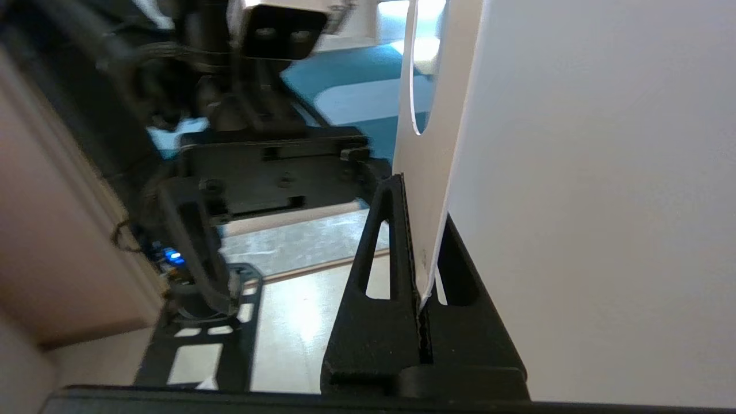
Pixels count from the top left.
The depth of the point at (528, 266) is fifty-nine centimetres.
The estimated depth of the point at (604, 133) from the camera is thirty-nine centimetres.
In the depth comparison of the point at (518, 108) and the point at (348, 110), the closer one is the point at (518, 108).
